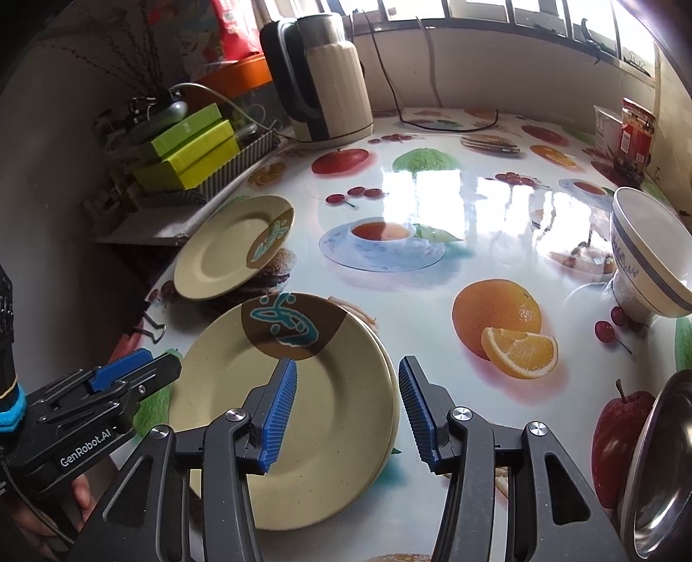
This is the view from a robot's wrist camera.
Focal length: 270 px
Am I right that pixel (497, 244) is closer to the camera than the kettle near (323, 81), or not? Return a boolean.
True
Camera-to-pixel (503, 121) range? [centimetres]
About 36.7 cm
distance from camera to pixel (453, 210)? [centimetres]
About 22.7 cm
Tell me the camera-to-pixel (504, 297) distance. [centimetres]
About 16.2 cm
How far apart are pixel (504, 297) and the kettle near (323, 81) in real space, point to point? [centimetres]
About 37.6 cm
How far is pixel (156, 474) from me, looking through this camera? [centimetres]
About 4.6 cm
